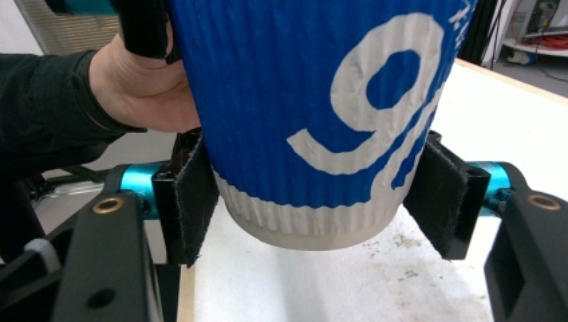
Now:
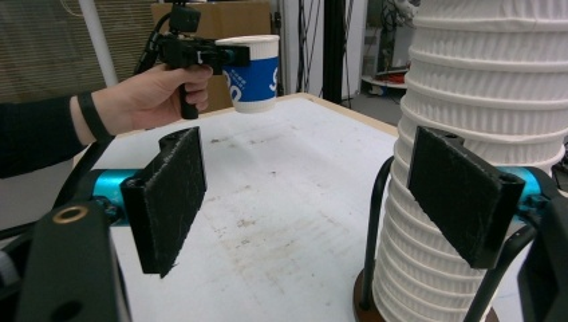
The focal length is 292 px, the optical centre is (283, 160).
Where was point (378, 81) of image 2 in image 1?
[525, 45]
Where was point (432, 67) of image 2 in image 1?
out of view
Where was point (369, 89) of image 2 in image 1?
[508, 56]
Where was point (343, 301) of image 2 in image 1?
out of view
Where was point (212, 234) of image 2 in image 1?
[359, 247]
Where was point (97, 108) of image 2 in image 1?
moved
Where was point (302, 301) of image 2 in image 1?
out of view
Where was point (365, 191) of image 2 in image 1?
out of view
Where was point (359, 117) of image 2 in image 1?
[551, 96]
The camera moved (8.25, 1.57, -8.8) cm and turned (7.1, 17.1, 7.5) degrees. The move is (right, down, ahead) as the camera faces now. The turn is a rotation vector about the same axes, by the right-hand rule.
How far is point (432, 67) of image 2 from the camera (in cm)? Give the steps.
Same point in image 1: out of view, so can't triangulate
Estimated depth ≈ 13.6 cm
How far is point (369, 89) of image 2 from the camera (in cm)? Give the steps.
Same point in image 1: (508, 56)
Lens distortion: small
Corrected for the turn = (508, 56) rotated by (-7.1, -17.1, -7.5) degrees = (377, 89)
Parallax in x = 377 − 369 = 8 px, too small to triangulate
Estimated depth ≈ 326.6 cm
